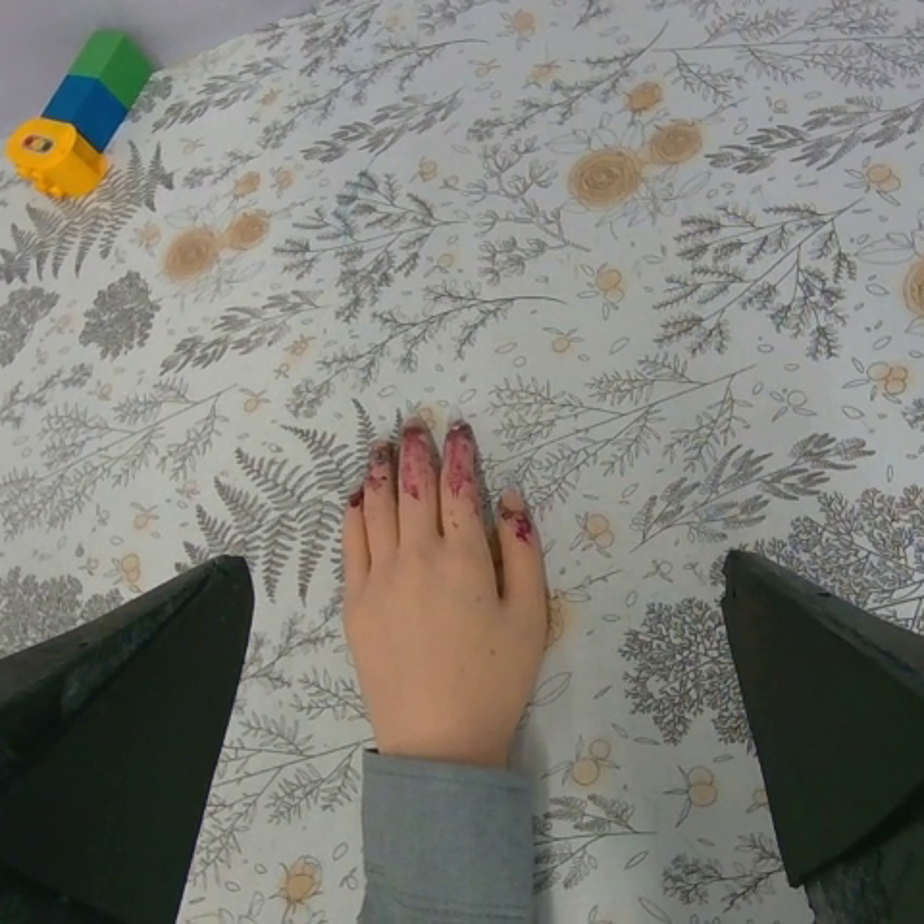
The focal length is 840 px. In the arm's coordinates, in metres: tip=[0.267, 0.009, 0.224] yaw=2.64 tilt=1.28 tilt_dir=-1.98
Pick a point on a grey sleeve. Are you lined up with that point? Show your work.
Grey sleeve: at (443, 809)
Going straight down, the gripper lands at: (652, 707)
Gap right in the picture ~ -0.071 m
Gap up in the picture ~ -0.040 m
Picture right, in the arm's axes = (cos(yaw), sin(yaw)) = (cos(2.64), sin(2.64)) = (-0.877, 0.481)
Picture up, in the arm's axes = (-sin(yaw), cos(yaw)) = (-0.481, -0.877)
Move = gap right * picture right + gap up * picture up = -0.071 * (-0.877, 0.481) + (-0.040) * (-0.481, -0.877) = (0.082, 0.001) m
Target = tip + move = (0.267, 0.009) + (0.082, 0.001) = (0.349, 0.010) m
Distance to move = sqrt(0.082**2 + 0.001**2) = 0.082 m
Lined up (within 0.02 m)? 0.082 >= 0.02, so no
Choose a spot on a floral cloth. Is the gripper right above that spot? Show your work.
Floral cloth: at (807, 260)
Going straight down, the gripper lands at: (652, 707)
Gap right in the picture ~ 0.089 m
Gap up in the picture ~ 0.203 m
Picture right, in the arm's axes = (cos(yaw), sin(yaw)) = (cos(2.64), sin(2.64)) = (-0.877, 0.481)
Picture up, in the arm's axes = (-sin(yaw), cos(yaw)) = (-0.481, -0.877)
Move = gap right * picture right + gap up * picture up = 0.089 * (-0.877, 0.481) + 0.203 * (-0.481, -0.877) = (-0.176, -0.135) m
Target = tip + move = (0.267, 0.009) + (-0.176, -0.135) = (0.091, -0.126) m
Distance to move = sqrt((-0.176)**2 + (-0.135)**2) = 0.222 m
Lined up (within 0.02 m)? 0.222 >= 0.02, so no
